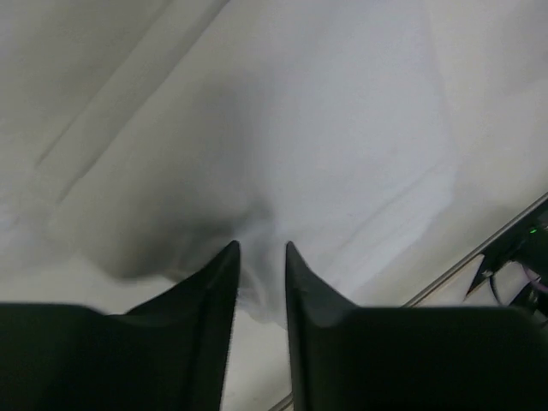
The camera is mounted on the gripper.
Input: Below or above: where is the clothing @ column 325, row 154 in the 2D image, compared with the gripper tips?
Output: above
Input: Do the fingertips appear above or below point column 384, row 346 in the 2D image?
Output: above
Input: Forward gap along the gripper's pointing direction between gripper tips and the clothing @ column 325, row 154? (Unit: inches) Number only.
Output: 2.2
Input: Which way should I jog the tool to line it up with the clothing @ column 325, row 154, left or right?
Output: right
